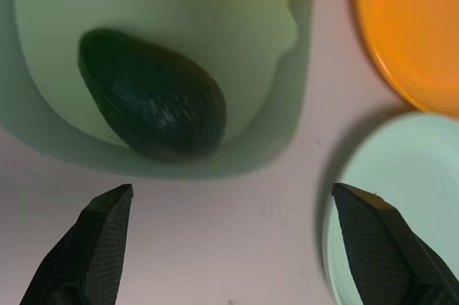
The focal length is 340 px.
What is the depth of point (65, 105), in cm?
21.0
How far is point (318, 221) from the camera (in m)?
0.267
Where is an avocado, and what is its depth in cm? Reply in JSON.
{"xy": [159, 100], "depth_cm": 17.9}
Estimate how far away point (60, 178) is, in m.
0.213
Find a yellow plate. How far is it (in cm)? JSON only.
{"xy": [422, 21], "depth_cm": 28.5}
